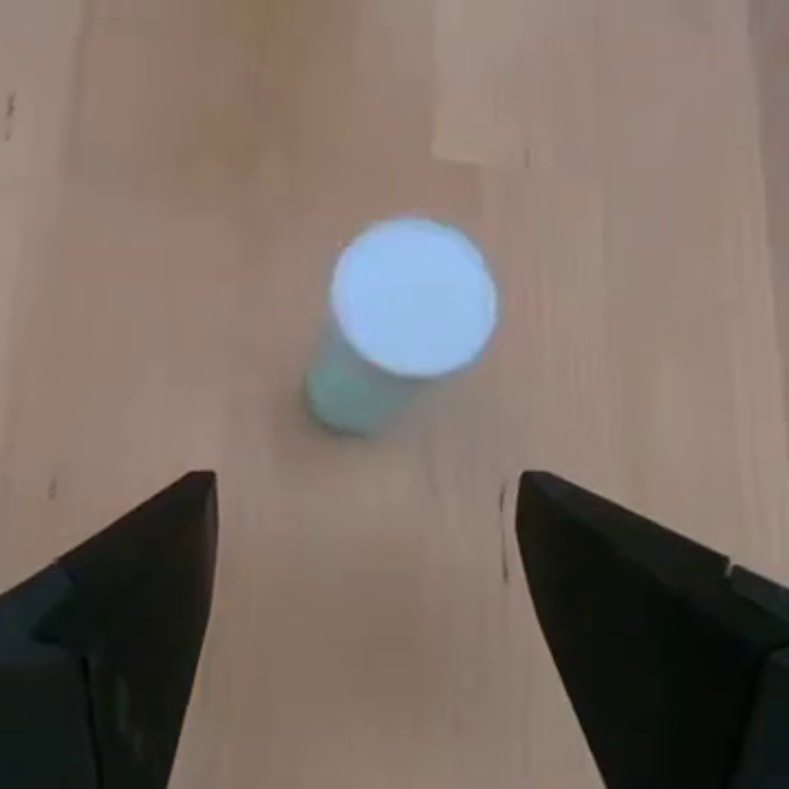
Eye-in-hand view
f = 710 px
[request] Does the ray from the fingers go within 1 cm of the small pale whitish-green medicine bottle?
[reply] No
[request] Tell me the distance from the camera to the small pale whitish-green medicine bottle.
[reply] 11.3 cm
